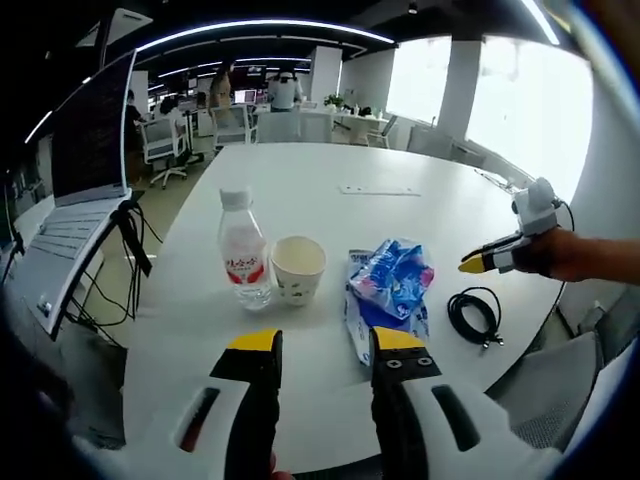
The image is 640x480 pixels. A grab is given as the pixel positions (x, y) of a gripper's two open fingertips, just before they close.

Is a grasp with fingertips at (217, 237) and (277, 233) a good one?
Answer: No

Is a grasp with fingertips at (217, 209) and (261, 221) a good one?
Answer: Yes

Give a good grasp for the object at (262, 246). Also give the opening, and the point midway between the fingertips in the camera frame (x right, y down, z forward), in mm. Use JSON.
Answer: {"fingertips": [[211, 221], [264, 217]], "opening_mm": 54, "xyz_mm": [-87, -19, 192]}

